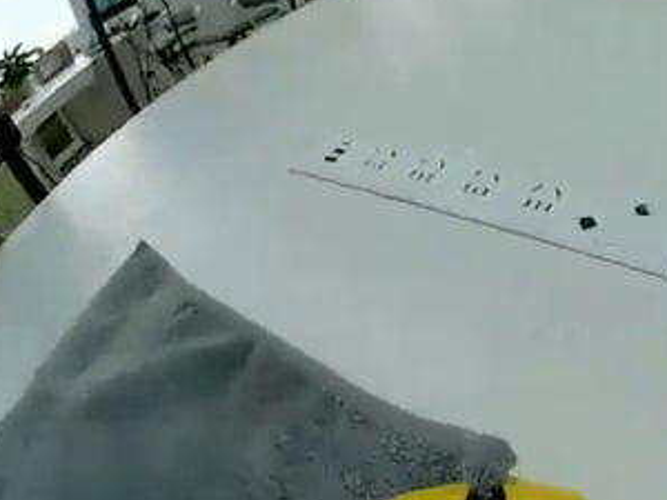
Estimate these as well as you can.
(1) Which sits further from the lens, the towel at pixel (x=181, y=487) or the white power strip at pixel (x=492, y=207)? Reply in plain English.
Solution: The white power strip is further.
(2) Report the depth value at pixel (x=519, y=463). Use centimetres. Reply in plain English.
Solution: The camera is 16.2 cm from pixel (x=519, y=463).
(3) I'm trying to figure out if pixel (x=274, y=10) or pixel (x=539, y=265) is closer to the camera. Which? Reply in plain English.
Solution: It's pixel (x=539, y=265).
(4) Please verify whether the lens is less than 58 cm from pixel (x=352, y=347). (Y/N)
Solution: Y
